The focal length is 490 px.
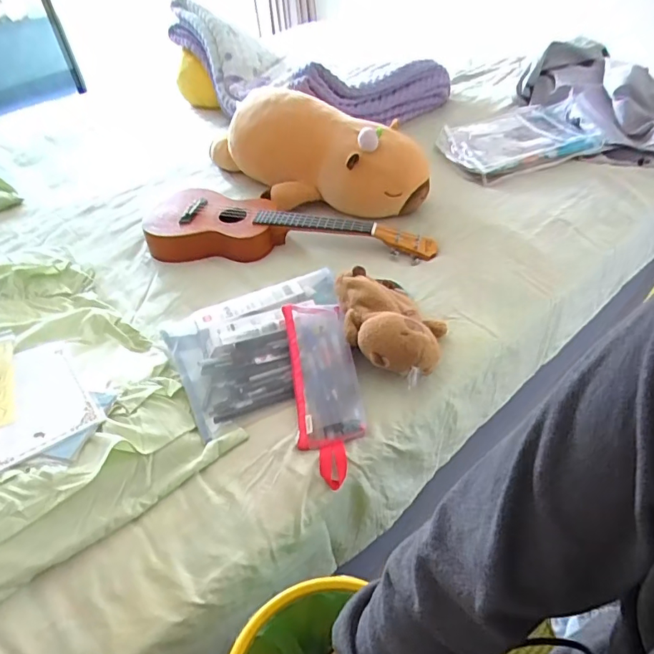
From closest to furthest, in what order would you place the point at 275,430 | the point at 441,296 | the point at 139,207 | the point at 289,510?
the point at 289,510, the point at 275,430, the point at 441,296, the point at 139,207

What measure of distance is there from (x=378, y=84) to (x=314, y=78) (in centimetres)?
22.2

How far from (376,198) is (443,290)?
0.31 metres

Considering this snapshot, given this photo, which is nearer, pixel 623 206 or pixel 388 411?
pixel 388 411

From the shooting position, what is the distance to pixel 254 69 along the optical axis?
5.332 feet

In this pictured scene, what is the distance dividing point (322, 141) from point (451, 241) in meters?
0.36

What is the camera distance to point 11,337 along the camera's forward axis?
0.80 metres

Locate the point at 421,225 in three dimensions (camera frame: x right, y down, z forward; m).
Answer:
(0.197, -0.212, 1.036)

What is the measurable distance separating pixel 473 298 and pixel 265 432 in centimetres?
43.8

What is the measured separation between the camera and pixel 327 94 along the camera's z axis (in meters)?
1.35

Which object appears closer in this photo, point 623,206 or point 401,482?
point 401,482

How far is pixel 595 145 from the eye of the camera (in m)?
1.21

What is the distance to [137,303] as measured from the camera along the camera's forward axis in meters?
0.97

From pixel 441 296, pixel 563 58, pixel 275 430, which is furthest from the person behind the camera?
pixel 563 58

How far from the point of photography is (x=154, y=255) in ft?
3.51

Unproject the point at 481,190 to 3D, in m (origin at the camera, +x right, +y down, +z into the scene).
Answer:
(0.368, -0.325, 1.178)

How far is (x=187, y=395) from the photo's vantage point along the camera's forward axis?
0.74m

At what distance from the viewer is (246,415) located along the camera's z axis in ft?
2.35

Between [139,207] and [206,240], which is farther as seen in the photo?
[139,207]

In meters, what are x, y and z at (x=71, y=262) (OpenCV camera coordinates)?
(-0.537, -0.136, 1.039)

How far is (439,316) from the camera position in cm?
86.1

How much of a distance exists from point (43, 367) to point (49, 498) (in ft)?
0.76

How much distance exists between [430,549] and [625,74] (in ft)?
4.39
